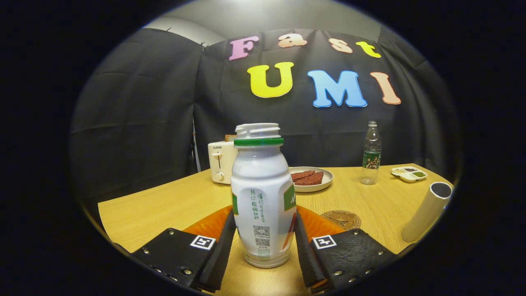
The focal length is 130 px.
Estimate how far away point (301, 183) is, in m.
0.321
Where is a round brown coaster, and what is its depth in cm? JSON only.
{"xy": [342, 218], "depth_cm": 17.1}
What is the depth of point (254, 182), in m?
0.090
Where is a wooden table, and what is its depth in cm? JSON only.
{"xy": [164, 205], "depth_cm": 22.9}
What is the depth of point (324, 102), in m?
0.653
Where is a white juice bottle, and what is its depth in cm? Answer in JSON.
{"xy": [261, 189], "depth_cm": 8.9}
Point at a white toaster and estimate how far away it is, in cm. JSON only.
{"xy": [221, 162], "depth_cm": 39.1}
